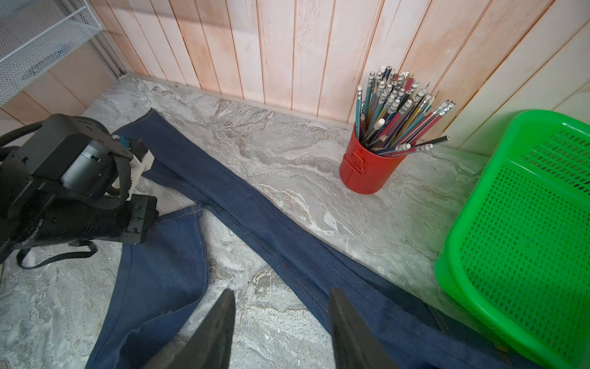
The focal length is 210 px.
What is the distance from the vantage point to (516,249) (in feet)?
1.12

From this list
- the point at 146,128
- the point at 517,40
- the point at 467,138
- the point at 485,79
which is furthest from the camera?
the point at 146,128

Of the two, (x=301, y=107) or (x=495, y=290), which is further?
(x=301, y=107)

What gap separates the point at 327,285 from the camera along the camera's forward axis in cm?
32.6

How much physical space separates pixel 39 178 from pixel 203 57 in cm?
45.8

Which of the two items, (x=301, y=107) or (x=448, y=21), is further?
(x=301, y=107)

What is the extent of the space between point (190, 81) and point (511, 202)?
0.79 metres

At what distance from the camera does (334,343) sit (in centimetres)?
8.7

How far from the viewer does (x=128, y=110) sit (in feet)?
1.80

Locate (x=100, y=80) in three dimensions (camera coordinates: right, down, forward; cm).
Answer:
(-51.1, -26.6, 57.7)

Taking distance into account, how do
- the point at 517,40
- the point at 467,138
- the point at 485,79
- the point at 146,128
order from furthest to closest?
the point at 146,128, the point at 467,138, the point at 485,79, the point at 517,40

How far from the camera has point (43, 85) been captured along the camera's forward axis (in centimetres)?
48.8

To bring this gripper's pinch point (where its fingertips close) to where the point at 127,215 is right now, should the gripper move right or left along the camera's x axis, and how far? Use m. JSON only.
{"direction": "left", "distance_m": 0.208}

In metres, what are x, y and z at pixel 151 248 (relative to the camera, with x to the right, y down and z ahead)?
(-0.238, 0.113, 0.374)

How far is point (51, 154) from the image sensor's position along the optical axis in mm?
172

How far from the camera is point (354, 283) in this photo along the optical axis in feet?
1.07

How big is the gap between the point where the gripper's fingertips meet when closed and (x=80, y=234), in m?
0.24

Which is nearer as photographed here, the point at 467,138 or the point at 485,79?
the point at 485,79

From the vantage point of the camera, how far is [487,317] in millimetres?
233

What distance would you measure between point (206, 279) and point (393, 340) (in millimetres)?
293

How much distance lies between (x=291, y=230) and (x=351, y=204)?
0.417ft

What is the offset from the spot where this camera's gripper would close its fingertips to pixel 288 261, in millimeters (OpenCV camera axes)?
(9, 76, 256)

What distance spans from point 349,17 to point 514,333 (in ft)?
1.51

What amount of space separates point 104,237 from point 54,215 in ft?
0.25

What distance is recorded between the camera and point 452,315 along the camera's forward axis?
12.19 inches

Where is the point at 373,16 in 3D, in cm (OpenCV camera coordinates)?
(15.2, -25.9, 34.5)

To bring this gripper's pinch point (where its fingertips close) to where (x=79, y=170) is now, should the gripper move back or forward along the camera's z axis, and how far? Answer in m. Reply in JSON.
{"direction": "forward", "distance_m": 0.095}
